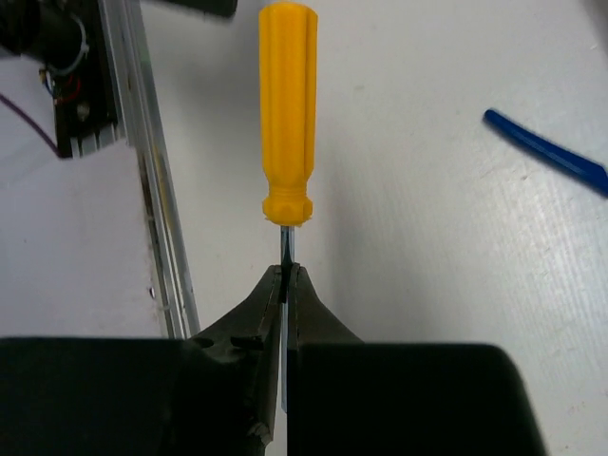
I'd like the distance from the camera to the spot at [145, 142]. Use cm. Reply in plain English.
39.3cm from the camera.

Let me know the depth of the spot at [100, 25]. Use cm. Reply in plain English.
Approximately 40.8cm.

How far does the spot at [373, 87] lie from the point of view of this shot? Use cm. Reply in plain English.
Estimated at 29.2cm.

